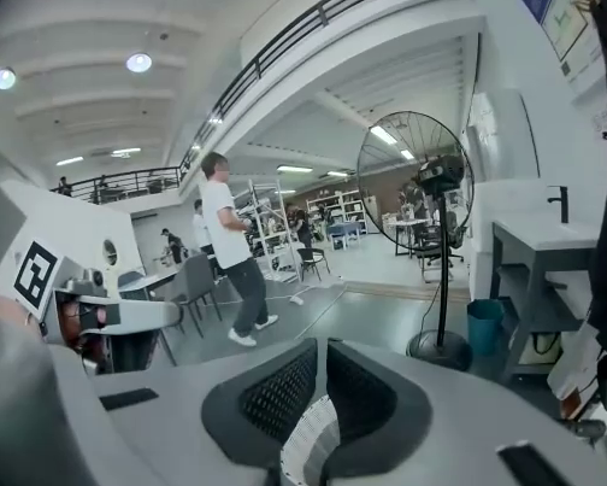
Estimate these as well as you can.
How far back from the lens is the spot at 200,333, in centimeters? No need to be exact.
Its depth is about 168 centimeters.
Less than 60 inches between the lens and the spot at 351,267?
No
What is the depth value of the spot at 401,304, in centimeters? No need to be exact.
The spot at 401,304 sits about 148 centimeters away.
